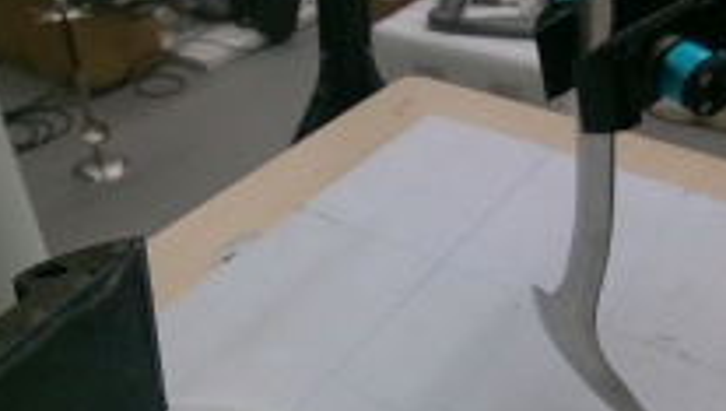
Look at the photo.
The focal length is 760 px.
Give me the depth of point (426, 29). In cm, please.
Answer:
Relative to the camera, point (426, 29) sits at a depth of 205cm.
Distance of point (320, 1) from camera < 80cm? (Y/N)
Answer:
N
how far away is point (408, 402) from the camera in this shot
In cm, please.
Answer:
The range from the camera to point (408, 402) is 44cm.
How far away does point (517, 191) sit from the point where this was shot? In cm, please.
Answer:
Point (517, 191) sits 63cm from the camera.
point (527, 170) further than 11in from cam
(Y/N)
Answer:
Y
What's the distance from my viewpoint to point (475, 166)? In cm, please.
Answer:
Point (475, 166) appears at a camera distance of 66cm.
